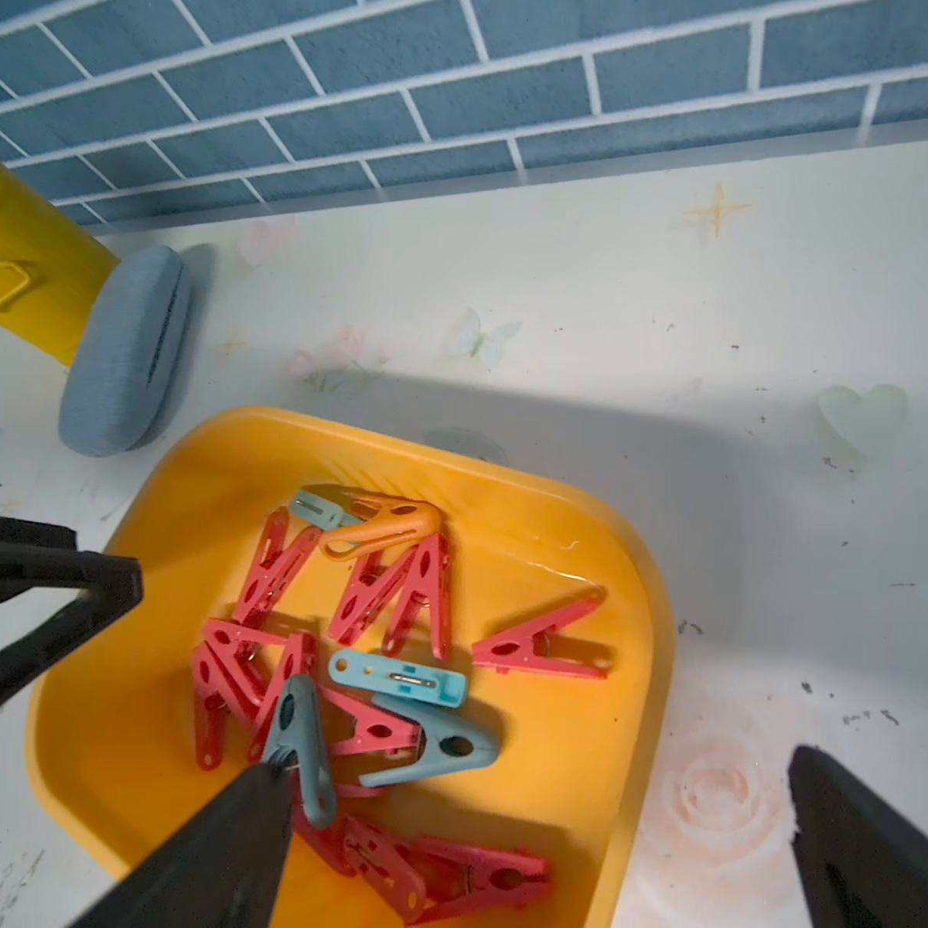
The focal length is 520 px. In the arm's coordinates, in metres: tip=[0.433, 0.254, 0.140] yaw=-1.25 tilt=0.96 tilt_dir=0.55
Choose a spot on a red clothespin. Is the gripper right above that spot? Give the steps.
Red clothespin: pixel (509, 652)
Where the gripper would land: (624, 769)
Gap right in the image ≈ -0.045 m
Gap up in the image ≈ 0.041 m
Image right, in the arm's axes = (cos(yaw), sin(yaw)) = (cos(-1.25), sin(-1.25)) = (0.315, -0.949)
Image up, in the arm's axes = (-sin(yaw), cos(yaw)) = (0.949, 0.315)
Move = gap right × image right + gap up × image up = -0.045 × (0.315, -0.949) + 0.041 × (0.949, 0.315) = (0.025, 0.056) m
Goal = tip + move = (0.433, 0.254) + (0.025, 0.056) = (0.458, 0.310) m
Length of the move = √(0.025² + 0.056²) = 0.061 m
Lined up (within 0.02 m)? 0.061 ≥ 0.02, so no
